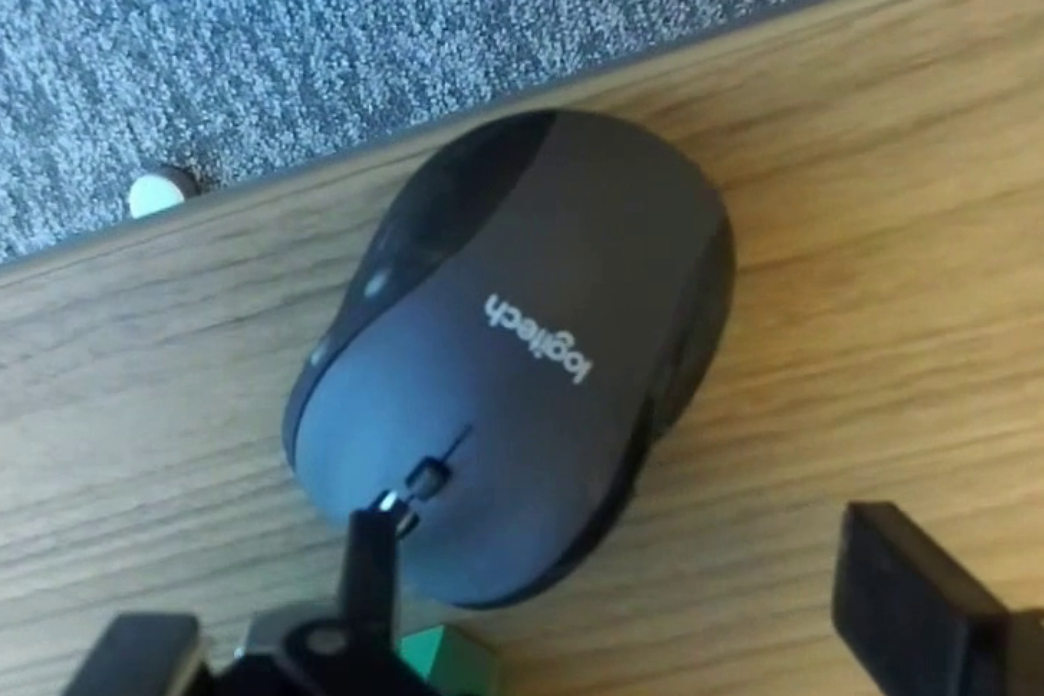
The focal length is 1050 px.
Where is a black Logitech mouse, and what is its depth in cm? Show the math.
Pixel: (514, 350)
Edge pixels: (364, 255), (658, 437)
Size in the image = √((658 − 364)² + (437 − 255)²) = 346 px
Actual size ≈ 6.1 cm
Distance from the camera = focal length × actual size ÷ size in the image = 1050 × 6.1 ÷ 346 = 18.5 cm
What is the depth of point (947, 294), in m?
0.194
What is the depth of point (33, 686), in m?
0.290
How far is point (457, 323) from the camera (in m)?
0.176
